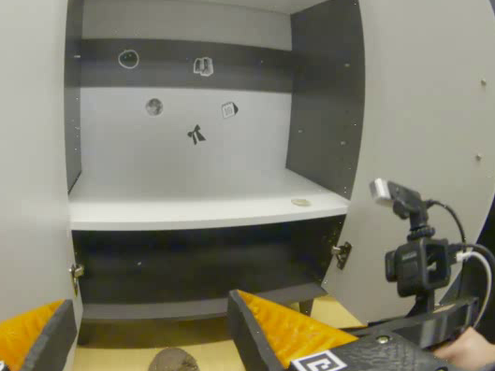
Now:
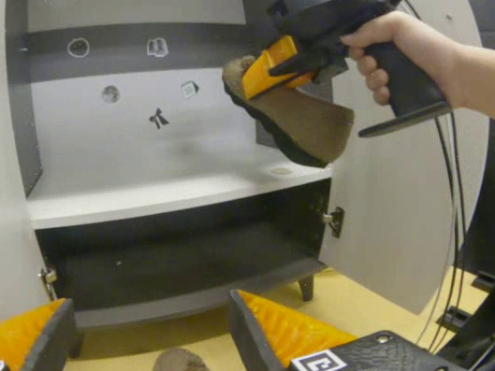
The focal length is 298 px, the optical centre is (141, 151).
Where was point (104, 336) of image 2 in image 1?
[112, 329]
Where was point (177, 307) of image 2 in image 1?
[184, 312]
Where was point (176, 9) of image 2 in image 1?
[226, 30]
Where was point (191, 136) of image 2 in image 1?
[225, 156]
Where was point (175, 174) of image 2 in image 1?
[204, 191]
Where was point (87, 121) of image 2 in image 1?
[129, 129]
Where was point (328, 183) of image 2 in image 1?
[343, 218]
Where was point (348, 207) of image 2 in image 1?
[355, 243]
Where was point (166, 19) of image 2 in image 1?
[214, 38]
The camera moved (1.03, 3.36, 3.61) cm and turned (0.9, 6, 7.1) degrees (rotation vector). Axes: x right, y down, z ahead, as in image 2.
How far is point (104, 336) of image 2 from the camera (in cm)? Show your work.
Match in image 1: (112, 329)
Lens distortion: too large to triangulate
Depth ~ 42.4 cm
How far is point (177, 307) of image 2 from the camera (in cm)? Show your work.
Match in image 1: (184, 312)
Lens distortion: too large to triangulate
Depth ~ 37.6 cm
